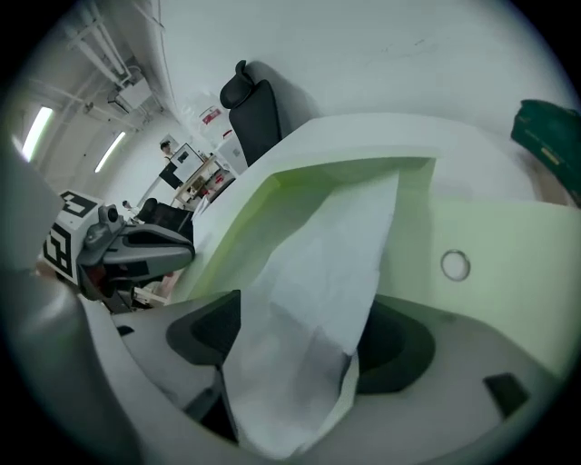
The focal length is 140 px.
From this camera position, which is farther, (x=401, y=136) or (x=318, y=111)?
(x=318, y=111)

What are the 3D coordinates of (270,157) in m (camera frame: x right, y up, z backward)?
(-0.073, 0.234, -0.424)

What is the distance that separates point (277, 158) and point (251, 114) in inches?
18.55

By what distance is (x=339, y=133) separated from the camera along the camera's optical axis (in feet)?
1.02

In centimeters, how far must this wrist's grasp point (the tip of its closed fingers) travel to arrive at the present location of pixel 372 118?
45.7

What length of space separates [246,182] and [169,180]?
10.825 ft

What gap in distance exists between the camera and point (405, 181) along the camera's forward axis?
0.386 feet

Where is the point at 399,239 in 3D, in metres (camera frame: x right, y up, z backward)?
(0.103, -0.011, -0.112)

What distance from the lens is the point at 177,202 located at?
3.17 metres

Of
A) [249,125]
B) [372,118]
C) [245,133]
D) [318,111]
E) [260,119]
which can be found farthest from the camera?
[245,133]

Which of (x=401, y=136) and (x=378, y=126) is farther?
(x=378, y=126)

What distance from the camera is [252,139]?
730mm

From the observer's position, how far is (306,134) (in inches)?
15.88

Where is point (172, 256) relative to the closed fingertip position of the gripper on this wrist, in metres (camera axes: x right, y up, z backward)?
(-0.126, 0.021, -0.017)

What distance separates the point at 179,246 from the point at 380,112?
0.58 meters

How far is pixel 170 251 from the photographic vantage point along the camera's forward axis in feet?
0.40

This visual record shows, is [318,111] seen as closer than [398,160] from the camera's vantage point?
No

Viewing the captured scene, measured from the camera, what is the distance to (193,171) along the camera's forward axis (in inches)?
78.96

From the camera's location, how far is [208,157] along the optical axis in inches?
89.11

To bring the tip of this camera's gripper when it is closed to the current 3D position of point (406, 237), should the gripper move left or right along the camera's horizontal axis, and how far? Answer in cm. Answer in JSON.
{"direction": "right", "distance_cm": 11.6}

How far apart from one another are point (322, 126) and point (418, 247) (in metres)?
0.46

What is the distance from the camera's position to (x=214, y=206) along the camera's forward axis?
412 millimetres

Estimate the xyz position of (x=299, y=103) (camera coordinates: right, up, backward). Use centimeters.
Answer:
(3.2, 56.2, -49.6)

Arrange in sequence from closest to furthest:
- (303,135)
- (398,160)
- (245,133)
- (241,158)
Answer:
(398,160), (303,135), (245,133), (241,158)

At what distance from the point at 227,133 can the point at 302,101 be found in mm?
950

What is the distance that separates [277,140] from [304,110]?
189mm
